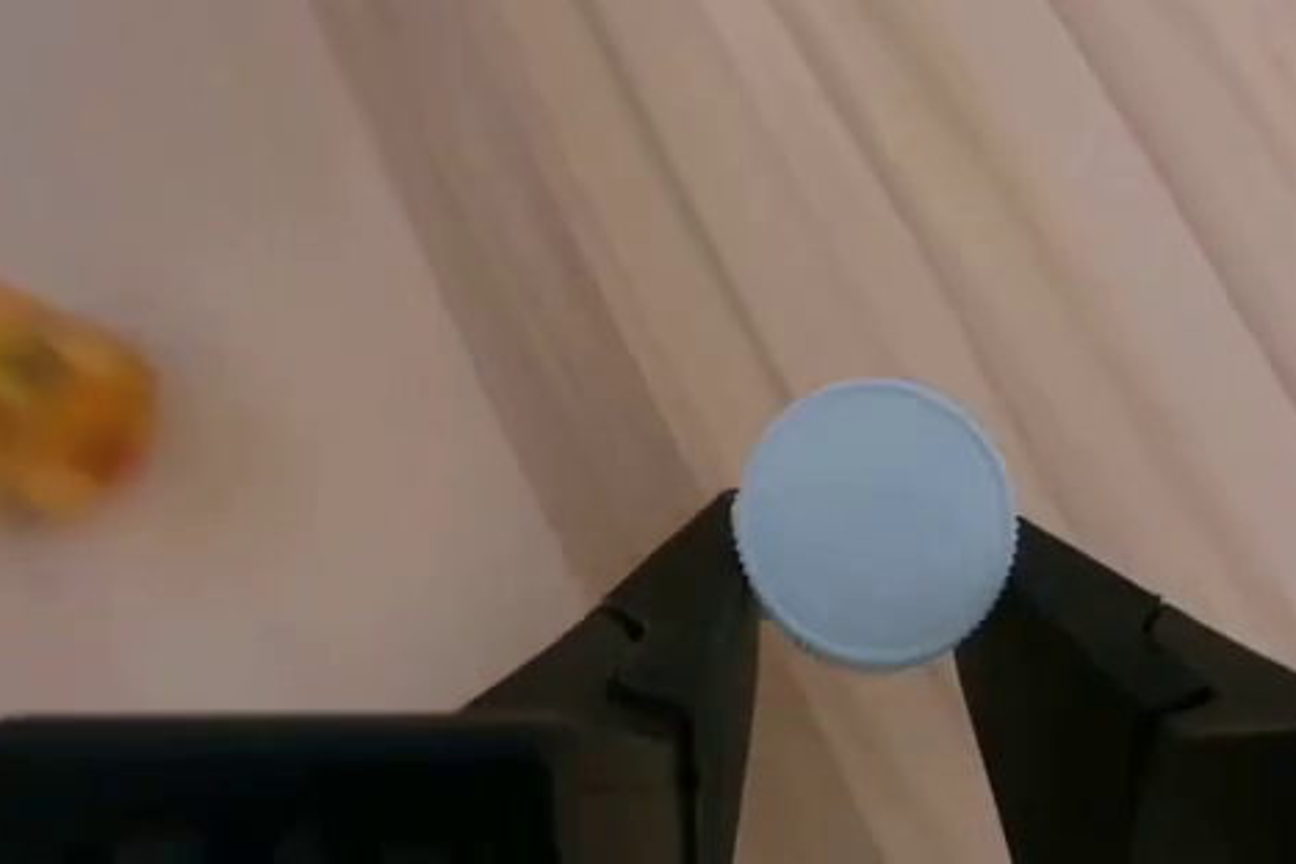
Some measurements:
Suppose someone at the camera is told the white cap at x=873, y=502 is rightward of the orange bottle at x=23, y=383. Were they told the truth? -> yes
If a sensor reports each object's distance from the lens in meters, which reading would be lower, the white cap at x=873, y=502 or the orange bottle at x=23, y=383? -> the white cap
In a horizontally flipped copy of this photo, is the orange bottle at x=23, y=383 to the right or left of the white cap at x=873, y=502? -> right
